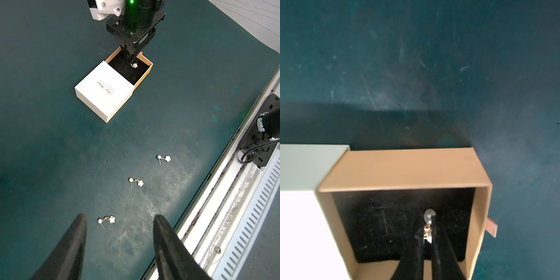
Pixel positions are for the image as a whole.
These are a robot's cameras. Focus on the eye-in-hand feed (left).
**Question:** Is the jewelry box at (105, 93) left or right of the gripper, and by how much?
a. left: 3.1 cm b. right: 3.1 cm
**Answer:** a.

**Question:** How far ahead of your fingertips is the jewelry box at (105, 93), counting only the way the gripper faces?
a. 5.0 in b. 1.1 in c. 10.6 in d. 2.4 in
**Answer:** c.

